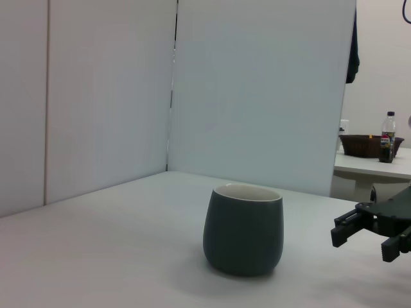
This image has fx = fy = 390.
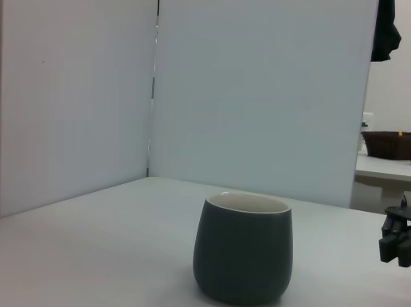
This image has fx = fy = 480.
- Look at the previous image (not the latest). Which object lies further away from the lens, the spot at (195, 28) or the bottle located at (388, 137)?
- The bottle located at (388, 137)
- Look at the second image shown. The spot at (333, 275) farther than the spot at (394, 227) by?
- 0.1 meters
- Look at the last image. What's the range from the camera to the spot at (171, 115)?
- 1.0 meters
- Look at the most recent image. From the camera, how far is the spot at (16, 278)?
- 0.5 meters
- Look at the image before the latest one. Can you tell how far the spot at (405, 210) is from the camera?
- 0.4 meters
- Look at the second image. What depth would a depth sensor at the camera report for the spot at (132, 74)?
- 0.9 meters
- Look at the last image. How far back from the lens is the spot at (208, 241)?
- 0.4 meters
